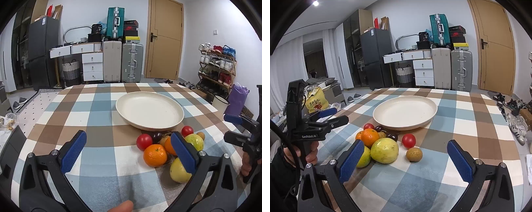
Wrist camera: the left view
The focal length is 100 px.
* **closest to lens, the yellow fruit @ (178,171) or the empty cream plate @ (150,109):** the yellow fruit
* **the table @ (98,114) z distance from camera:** 33.6cm
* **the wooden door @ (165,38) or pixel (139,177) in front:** pixel (139,177)
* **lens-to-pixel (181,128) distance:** 28.8cm
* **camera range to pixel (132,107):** 37.3cm
